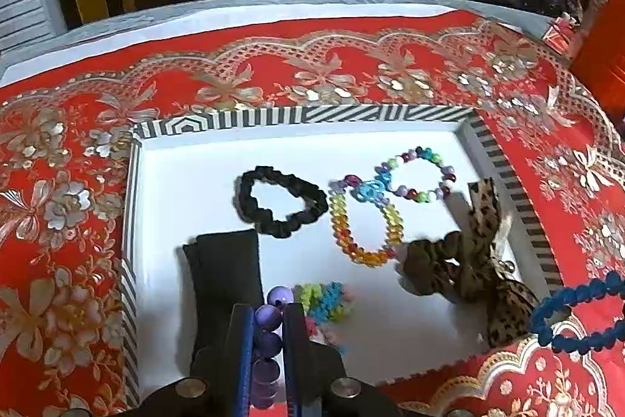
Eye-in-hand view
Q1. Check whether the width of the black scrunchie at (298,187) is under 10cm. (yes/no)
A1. Yes

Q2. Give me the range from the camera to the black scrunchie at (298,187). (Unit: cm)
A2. About 30.3cm

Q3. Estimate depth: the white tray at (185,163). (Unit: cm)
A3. About 32.2cm

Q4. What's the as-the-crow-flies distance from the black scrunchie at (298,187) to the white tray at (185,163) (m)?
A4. About 0.101m

